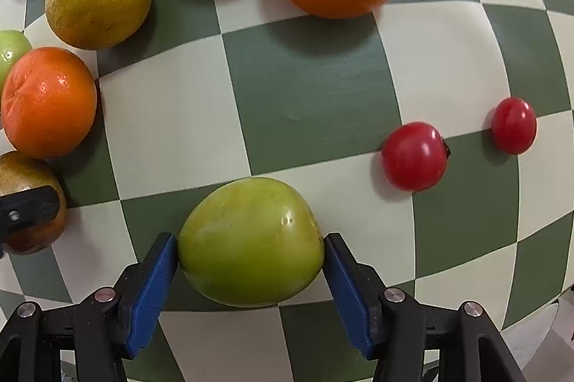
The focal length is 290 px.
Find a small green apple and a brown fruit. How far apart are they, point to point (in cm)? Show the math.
Small green apple: at (249, 243), depth ≈ 8.9 cm
Brown fruit: at (14, 172), depth ≈ 10.3 cm
Offset across the image ≈ 11.4 cm
Depth offset = 10.3 − 8.9 = 1.4 cm
Straight-line distance = √(offset across the image² + depth offset²) = √(11.4² + 1.4²) = 11.5 cm
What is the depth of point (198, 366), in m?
0.146
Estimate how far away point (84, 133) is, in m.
0.116
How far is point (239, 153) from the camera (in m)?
0.129
